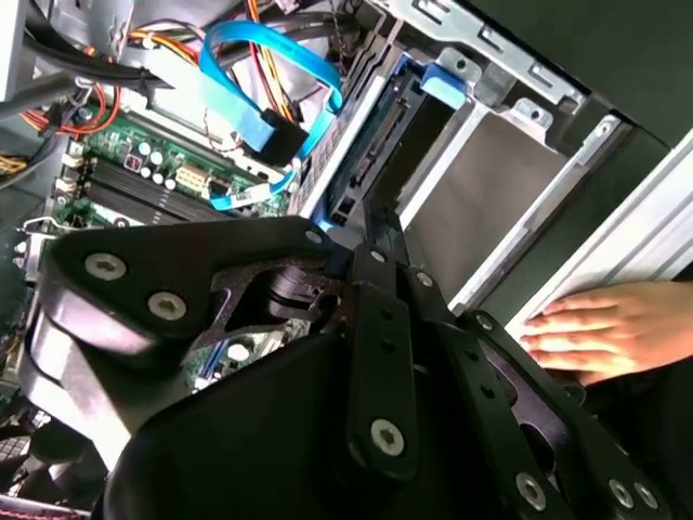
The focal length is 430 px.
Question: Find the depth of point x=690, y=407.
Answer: Close to 50.7 cm.

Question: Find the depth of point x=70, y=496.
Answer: Close to 29.2 cm.

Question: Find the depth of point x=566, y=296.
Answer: Close to 41.3 cm.

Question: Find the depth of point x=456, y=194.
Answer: Close to 28.8 cm.

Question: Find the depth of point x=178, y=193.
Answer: Close to 31.3 cm.

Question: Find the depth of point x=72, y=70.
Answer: Close to 21.4 cm.

